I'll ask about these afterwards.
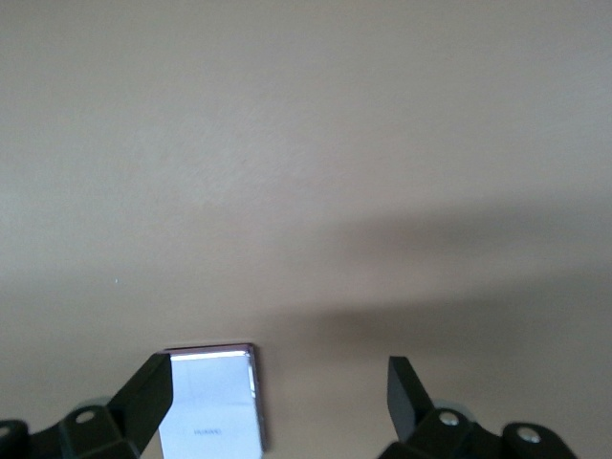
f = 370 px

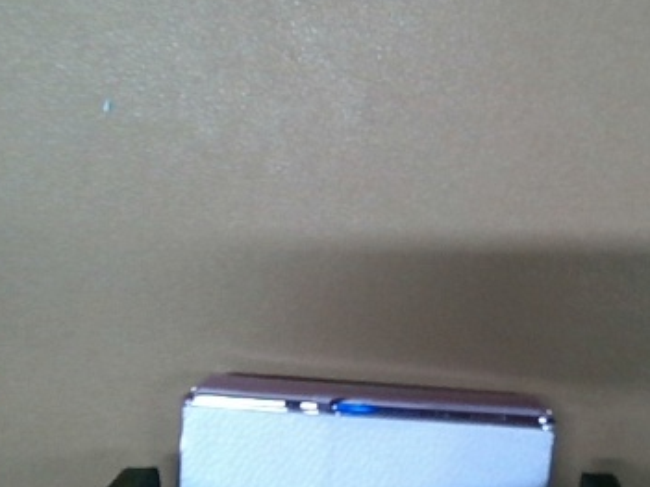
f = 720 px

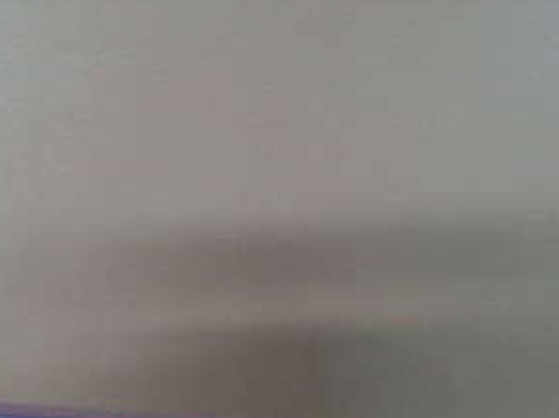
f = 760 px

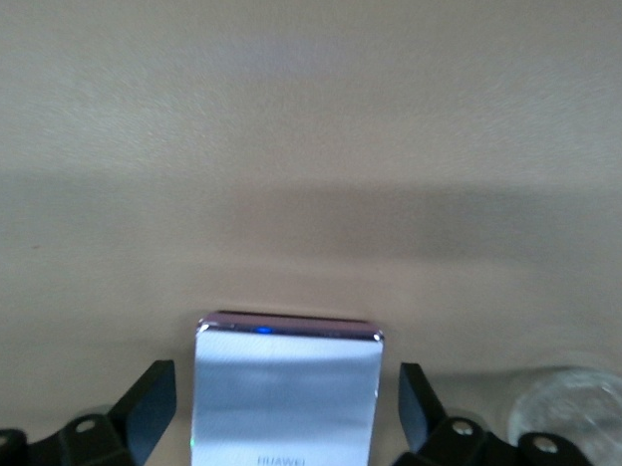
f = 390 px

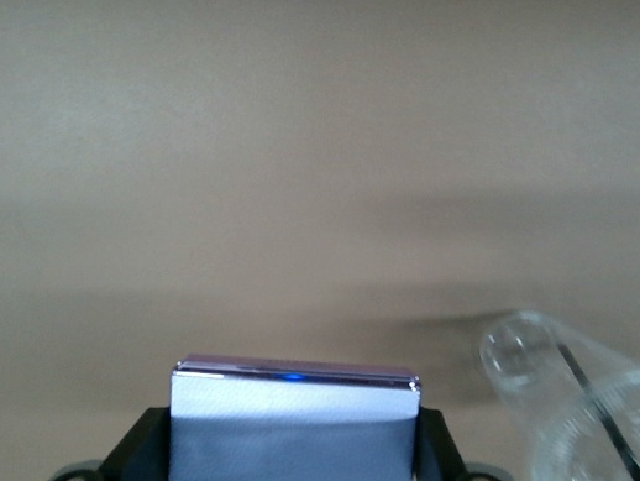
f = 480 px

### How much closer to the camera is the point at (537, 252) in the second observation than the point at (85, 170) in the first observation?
0.121 meters

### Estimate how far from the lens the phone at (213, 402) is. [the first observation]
approximately 0.261 meters

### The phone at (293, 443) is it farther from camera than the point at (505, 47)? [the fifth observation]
no

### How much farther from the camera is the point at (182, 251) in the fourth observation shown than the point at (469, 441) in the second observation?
0.021 meters

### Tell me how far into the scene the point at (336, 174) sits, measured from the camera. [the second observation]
approximately 0.153 meters

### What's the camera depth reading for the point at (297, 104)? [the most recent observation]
approximately 0.322 meters

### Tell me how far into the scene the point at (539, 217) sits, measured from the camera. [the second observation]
approximately 0.147 meters

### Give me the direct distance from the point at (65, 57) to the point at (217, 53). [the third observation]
approximately 0.070 meters

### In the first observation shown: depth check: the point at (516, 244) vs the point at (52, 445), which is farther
the point at (516, 244)

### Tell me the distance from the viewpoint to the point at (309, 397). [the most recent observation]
approximately 0.137 meters

